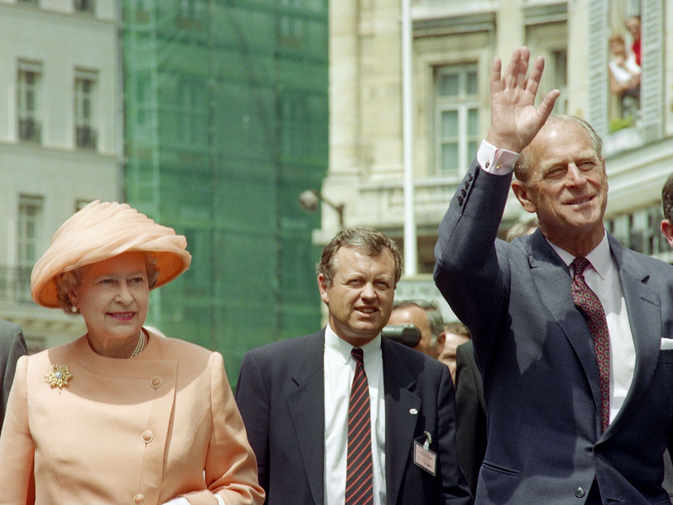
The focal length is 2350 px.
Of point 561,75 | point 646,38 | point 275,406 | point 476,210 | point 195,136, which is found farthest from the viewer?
point 195,136

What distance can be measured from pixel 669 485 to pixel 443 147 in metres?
36.4

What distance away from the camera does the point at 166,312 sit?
171ft

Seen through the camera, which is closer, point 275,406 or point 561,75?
point 275,406

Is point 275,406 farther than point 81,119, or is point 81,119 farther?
point 81,119

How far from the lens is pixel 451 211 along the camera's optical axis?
22.4ft

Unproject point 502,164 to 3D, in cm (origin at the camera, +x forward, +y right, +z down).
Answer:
(667, 47, -25)

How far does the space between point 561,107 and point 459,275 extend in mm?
35836

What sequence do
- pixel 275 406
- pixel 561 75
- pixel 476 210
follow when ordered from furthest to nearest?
pixel 561 75 → pixel 275 406 → pixel 476 210

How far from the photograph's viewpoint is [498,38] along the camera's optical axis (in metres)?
42.9

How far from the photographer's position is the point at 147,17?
2141 inches

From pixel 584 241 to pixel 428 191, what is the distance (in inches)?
1376

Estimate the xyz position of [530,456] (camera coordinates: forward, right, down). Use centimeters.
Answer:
(693, 57, 60)

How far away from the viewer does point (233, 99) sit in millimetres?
54631

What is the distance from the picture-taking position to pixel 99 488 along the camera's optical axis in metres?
7.17

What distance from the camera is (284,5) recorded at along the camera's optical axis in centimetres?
5625

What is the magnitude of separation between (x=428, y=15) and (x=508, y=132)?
36.9 m

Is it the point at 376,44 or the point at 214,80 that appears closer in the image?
the point at 376,44

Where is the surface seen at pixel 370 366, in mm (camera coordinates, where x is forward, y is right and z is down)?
(9695, 141, 469)

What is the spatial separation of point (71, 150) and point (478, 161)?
53.0 meters

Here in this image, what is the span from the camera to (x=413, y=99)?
4243 centimetres

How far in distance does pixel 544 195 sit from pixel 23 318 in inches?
1949

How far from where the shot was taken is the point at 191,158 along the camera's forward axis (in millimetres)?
53790
